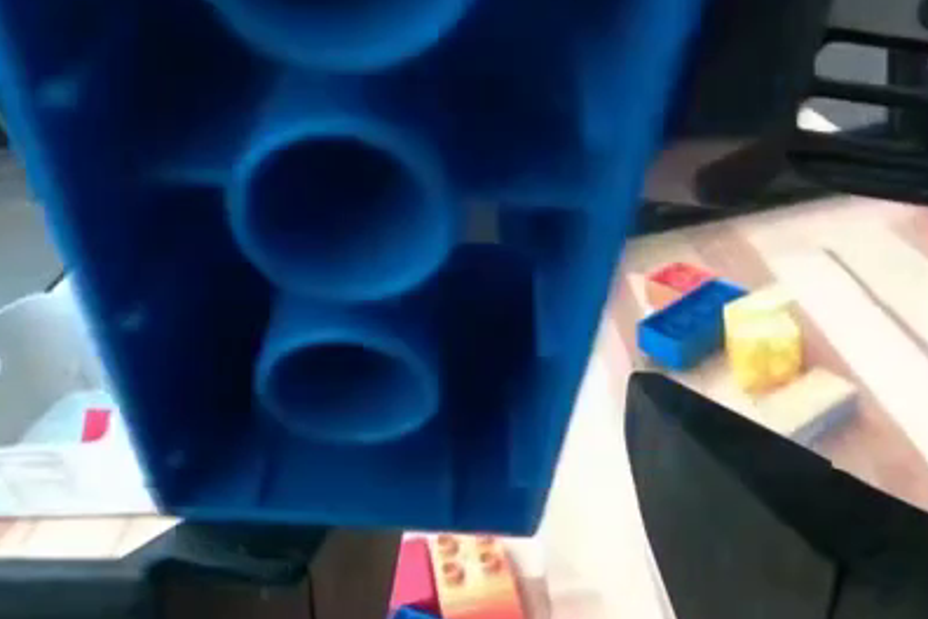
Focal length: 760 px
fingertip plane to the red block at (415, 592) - 155 millimeters.
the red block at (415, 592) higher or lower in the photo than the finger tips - Lower.
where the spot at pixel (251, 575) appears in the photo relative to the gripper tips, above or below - Below.
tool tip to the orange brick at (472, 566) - 234 millimeters.
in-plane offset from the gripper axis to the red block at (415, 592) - 23 millimeters to the left, 174 millimeters down.
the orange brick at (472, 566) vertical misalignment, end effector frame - 168 millimeters down.
